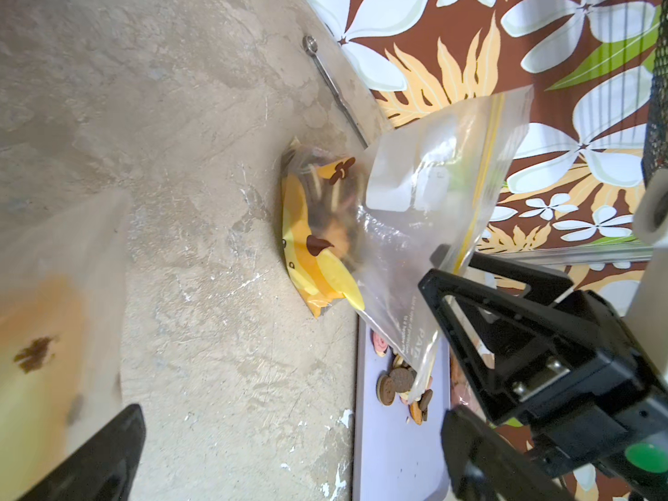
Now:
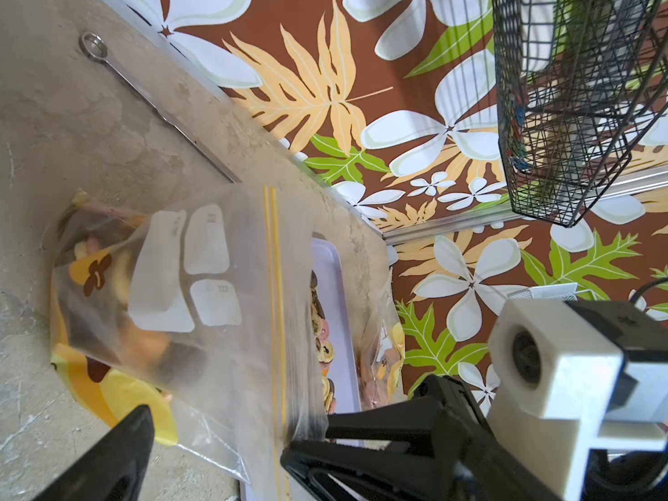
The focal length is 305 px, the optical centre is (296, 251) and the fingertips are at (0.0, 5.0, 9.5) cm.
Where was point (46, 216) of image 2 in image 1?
[277, 150]
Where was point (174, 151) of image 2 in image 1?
[342, 128]
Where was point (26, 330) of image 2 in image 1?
[261, 218]
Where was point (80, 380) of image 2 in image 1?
[302, 253]
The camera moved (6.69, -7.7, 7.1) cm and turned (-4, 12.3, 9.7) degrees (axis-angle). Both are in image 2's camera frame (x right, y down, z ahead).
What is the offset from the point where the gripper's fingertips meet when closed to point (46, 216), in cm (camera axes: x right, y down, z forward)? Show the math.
Match in image 1: (277, 150)
Lens distortion: small
With the camera's turn undone = (277, 150) rotated by (4, -12.3, -9.7) degrees = (188, 131)
Parallax in x = 188 - 46 = 142 px
Pixels from centre = 188 - 296 = -108 px
Depth = (focal length * move right - pixels from centre * move ahead) / parallax = (305 * 6.69 - (-108) * 7.1) / 142 = (2040.45 - (-766.8)) / 142 = 2807.25 / 142 = 19.8 cm
Right of the camera ~ -16.3 cm
Down from the camera ~ -2.1 cm
From the fingertips = (right, down, depth) - fingertips = (-16.3, -2.1, 19.8) - (0.0, 5.0, 9.5) = (-16.3, -7.1, 10.3) cm
Would closing now pinch that exact spot? no
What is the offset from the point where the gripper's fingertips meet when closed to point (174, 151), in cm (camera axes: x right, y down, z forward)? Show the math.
Match in image 1: (342, 128)
Lens distortion: small
With the camera's turn undone = (342, 128) rotated by (4, -12.3, -9.7) degrees = (253, 102)
Parallax in x = 253 - 174 = 79 px
Pixels from centre = 253 - 296 = -43 px
Depth = (focal length * move right - pixels from centre * move ahead) / parallax = (305 * 6.69 - (-43) * 7.1) / 79 = (2040.45 - (-305.3)) / 79 = 2345.75 / 79 = 29.7 cm
Right of the camera ~ -11.9 cm
Down from the camera ~ -9.1 cm
From the fingertips = (right, down, depth) - fingertips = (-11.9, -9.1, 29.7) - (0.0, 5.0, 9.5) = (-11.9, -14.1, 20.2) cm
Would closing now pinch that exact spot? no
